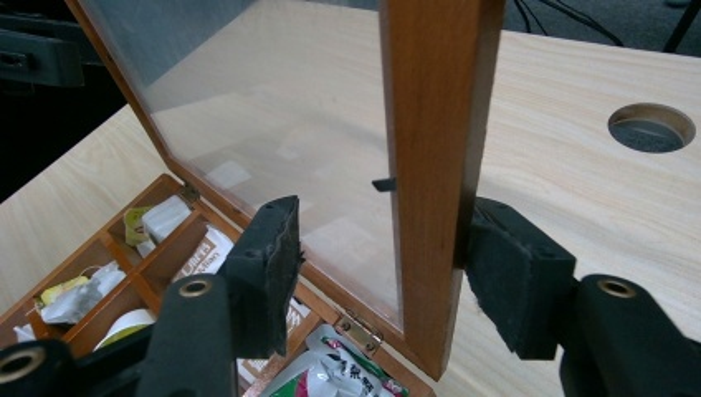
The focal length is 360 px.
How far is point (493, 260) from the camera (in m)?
0.082
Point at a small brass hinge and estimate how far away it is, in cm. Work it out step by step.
Pixel: (351, 326)
Opposite edges: (341, 318), (378, 346)
Size in pixels = √((378 - 341)² + (346 - 318)²) = 46 px
Actual size ≈ 2.3 cm
Depth = focal length × actual size / size in pixels = 360 × 2.3 / 46 = 18.0 cm
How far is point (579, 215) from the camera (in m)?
0.234
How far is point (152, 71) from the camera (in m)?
0.207
